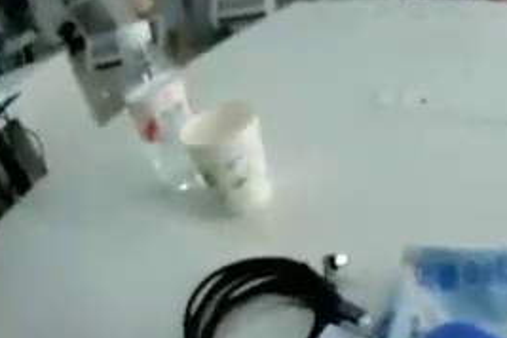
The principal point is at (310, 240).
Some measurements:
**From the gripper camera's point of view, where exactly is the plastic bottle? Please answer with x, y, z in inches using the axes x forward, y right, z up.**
(12.8, -5.7, 5.1)

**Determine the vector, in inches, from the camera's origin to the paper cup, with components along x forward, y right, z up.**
(13.4, -3.2, 3.5)

